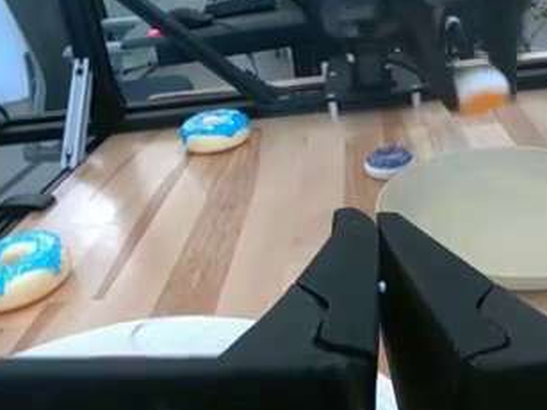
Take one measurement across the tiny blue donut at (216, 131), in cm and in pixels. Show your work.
Real size: about 8.1 cm
Edge pixels: (180, 136), (249, 125)
Apparent size = sqrt((249 - 180)^2 + (136 - 125)^2) = 70 px
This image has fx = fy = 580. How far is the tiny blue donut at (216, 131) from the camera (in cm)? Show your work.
Depth = focal length * real size / apparent size = 580 * 8.1 / 70 = 67.1 cm
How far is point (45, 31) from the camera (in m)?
1.584
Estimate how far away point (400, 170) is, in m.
0.544
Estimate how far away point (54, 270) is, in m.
0.437
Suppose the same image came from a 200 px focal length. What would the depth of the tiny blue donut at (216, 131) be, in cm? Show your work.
Depth = focal length * real size / apparent size = 200 * 8.1 / 70 = 23.1 cm
